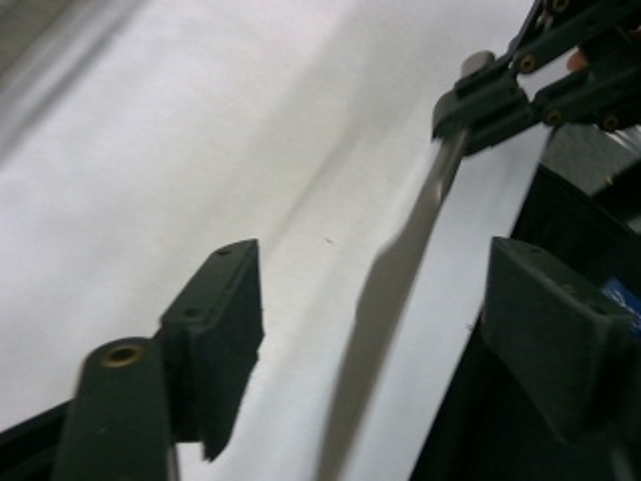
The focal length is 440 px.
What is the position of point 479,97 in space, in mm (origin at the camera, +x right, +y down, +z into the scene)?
(65, -59, 174)

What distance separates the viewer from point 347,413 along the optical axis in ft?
0.700

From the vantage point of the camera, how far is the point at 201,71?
236 mm

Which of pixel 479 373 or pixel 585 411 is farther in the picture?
pixel 479 373

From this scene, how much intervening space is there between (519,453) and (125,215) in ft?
0.800

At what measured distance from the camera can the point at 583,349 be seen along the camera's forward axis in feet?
0.223

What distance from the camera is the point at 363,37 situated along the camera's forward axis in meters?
0.267

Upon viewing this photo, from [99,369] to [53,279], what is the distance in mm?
157

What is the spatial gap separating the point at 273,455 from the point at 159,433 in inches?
6.58

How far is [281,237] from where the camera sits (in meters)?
0.226

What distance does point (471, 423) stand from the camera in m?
0.255

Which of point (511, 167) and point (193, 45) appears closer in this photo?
point (193, 45)

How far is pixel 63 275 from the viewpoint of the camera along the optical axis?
0.198 meters

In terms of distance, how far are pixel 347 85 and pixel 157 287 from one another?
0.154 m

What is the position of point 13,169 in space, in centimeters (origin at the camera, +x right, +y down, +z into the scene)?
(-13.9, -3.2, 20.3)

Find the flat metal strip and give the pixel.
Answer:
(397, 263)

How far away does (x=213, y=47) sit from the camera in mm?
240

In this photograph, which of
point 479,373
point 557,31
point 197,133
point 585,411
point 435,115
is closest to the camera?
point 585,411
